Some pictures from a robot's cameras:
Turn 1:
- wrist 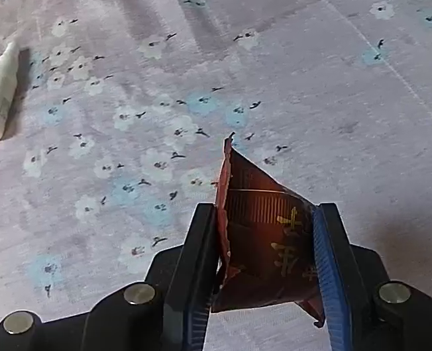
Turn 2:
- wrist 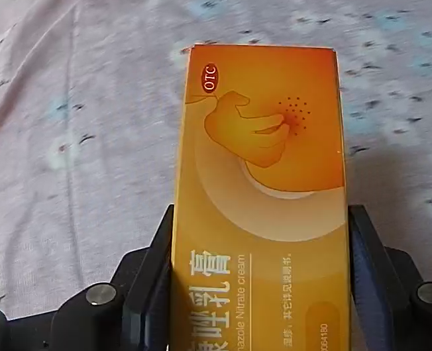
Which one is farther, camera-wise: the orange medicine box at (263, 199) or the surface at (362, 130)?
the surface at (362, 130)
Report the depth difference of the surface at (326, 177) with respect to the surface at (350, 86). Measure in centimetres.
roughly -11.2 cm
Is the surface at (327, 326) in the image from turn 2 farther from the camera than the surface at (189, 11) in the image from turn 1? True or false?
false
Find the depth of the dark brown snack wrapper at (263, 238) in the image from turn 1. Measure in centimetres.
roughly 10.8 cm
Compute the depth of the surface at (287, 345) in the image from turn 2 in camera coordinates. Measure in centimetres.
roughly 9.0 cm
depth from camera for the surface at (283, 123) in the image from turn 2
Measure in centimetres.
roughly 10.8 cm
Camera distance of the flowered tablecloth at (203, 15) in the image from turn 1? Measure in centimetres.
roughly 31.0 cm
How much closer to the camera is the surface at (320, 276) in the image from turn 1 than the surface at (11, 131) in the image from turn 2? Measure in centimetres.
14.1 cm
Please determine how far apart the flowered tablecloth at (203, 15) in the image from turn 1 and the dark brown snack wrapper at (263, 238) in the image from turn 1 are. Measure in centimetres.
roughly 25.0 cm
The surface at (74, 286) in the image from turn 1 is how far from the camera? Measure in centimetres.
roughly 23.4 cm
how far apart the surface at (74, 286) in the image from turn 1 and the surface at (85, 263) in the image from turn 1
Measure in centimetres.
roughly 1.6 cm
